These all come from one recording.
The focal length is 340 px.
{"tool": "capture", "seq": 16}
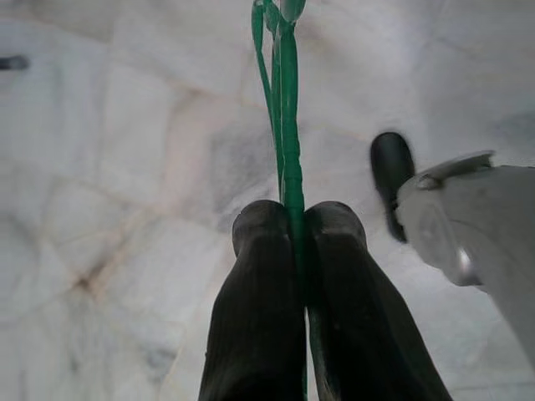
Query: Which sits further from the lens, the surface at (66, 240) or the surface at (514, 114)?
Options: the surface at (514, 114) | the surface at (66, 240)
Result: the surface at (66, 240)
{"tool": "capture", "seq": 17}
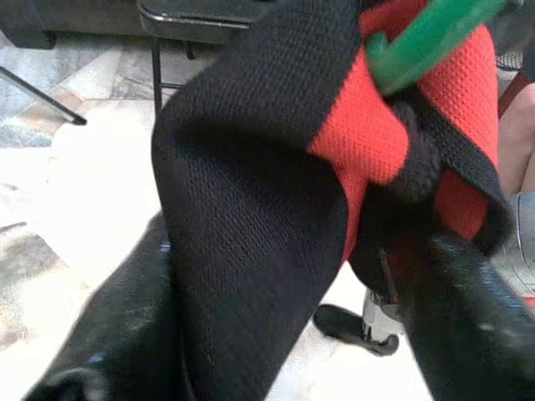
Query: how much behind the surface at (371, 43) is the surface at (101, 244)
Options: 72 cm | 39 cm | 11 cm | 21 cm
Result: 72 cm
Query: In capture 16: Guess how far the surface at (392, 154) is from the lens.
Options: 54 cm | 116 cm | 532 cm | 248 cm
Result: 54 cm
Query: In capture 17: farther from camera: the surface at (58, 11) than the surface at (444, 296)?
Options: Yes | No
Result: Yes
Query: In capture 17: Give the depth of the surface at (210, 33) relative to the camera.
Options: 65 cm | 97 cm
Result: 65 cm
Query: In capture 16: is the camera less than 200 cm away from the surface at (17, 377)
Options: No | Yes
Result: Yes
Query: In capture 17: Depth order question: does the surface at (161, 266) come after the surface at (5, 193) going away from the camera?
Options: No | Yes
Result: No
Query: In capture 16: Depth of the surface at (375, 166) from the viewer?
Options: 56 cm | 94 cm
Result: 56 cm
